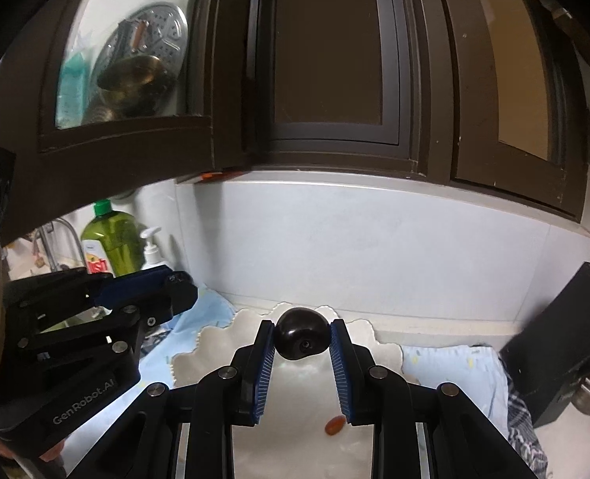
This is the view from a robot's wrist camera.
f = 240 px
Q: In this photo, does the spot at pixel <387, 331> lie less than 0.18m from the point the shot was taken from? (Y/N)
A: N
Q: Say the depth of the spot at pixel <335, 224>.
A: About 0.310m
Q: Is the spot at pixel <288, 136> nearer to the point the photo was taken from than the spot at pixel <334, 185>? (Y/N)
A: N
Q: How far away from the viewer does the spot at pixel <451, 165> sit?
A: About 0.302m
